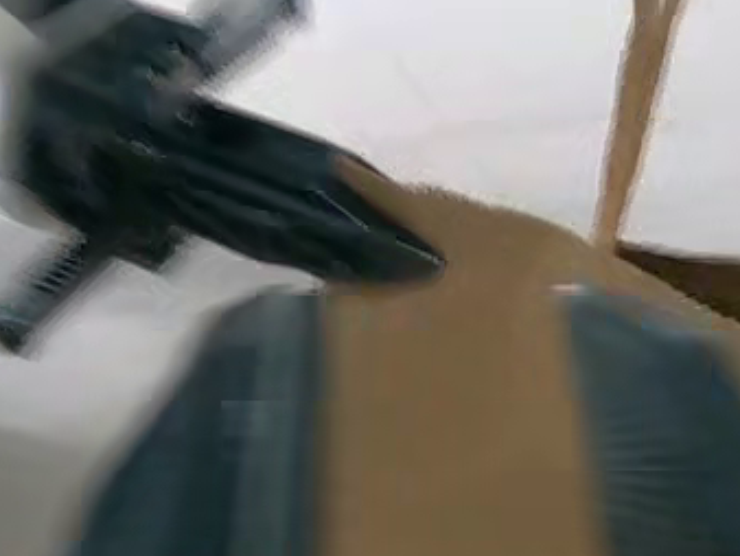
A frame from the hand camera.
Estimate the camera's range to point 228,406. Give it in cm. Maybe 7 cm.
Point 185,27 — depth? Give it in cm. That's 22 cm.
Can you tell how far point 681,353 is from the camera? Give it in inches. Around 3 in.
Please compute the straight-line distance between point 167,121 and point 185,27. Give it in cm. approx 3 cm
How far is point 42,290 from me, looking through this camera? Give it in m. I'd say 0.22 m.
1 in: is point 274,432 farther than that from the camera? Yes
